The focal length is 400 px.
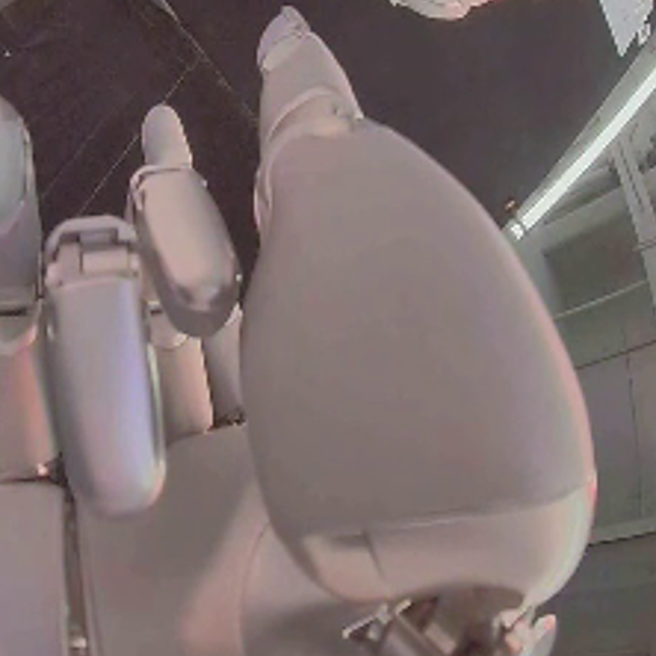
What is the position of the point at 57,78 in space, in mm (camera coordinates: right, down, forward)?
(-532, -363, 588)

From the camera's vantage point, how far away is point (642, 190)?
2.188m

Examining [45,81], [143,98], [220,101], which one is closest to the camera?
[45,81]

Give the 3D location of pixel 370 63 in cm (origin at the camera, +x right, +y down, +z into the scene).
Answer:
(12.3, -54.2, 93.0)

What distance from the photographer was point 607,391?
2667mm

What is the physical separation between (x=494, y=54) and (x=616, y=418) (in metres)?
2.681

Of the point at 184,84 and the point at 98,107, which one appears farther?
the point at 184,84

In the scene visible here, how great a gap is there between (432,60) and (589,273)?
225.2cm

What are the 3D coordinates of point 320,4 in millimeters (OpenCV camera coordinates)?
(-7, -636, 841)

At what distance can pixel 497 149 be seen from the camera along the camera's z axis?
107.2 cm

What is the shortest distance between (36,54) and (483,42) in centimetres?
108.1

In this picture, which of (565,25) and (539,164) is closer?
(565,25)

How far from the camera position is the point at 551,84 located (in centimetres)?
96.6

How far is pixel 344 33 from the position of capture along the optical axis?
0.885 m

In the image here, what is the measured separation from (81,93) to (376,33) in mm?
725

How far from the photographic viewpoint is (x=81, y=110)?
63.5 cm

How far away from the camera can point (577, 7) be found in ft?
2.764

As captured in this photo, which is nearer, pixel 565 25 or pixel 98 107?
pixel 98 107

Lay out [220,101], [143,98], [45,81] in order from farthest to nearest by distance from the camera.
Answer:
1. [220,101]
2. [143,98]
3. [45,81]

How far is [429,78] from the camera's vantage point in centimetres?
95.6

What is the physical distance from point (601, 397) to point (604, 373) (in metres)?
0.146

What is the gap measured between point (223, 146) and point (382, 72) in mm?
451

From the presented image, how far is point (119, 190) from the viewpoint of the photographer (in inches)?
27.64
